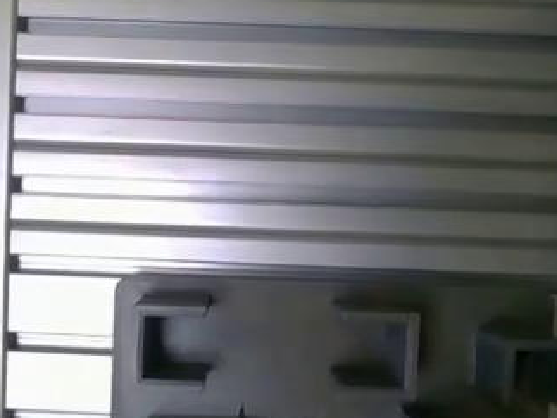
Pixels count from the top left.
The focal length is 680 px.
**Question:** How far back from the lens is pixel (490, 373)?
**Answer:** 32 centimetres

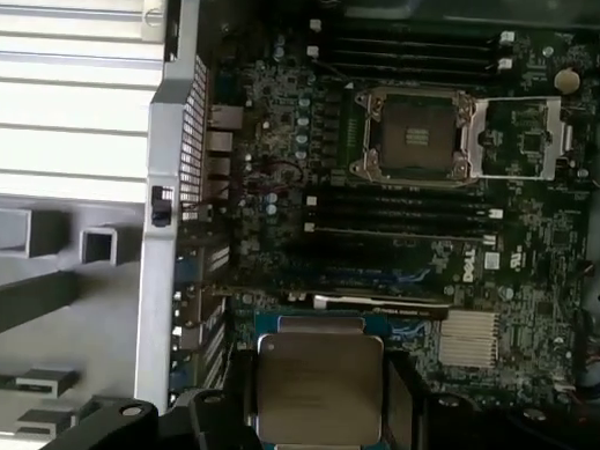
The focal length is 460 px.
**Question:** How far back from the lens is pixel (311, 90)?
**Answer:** 37 centimetres

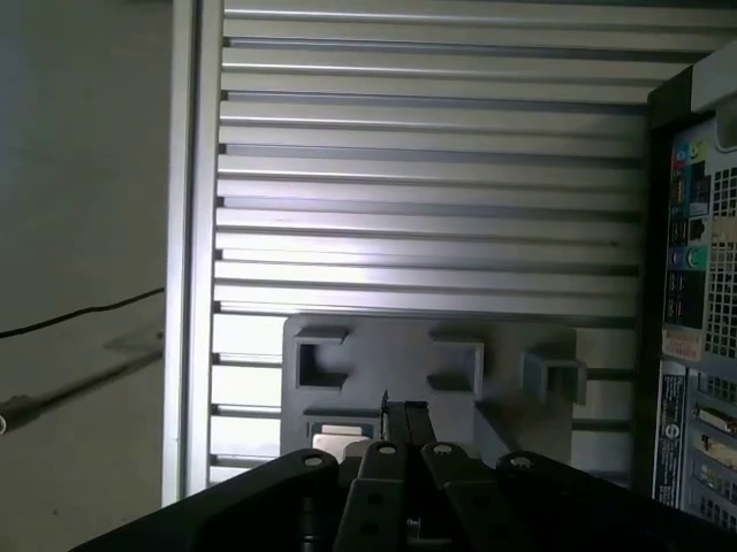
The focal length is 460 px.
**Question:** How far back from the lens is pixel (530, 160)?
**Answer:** 34 centimetres

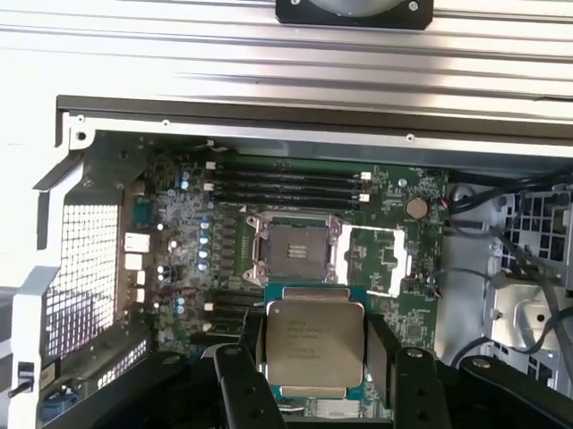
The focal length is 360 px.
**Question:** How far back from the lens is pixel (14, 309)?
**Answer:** 21 centimetres

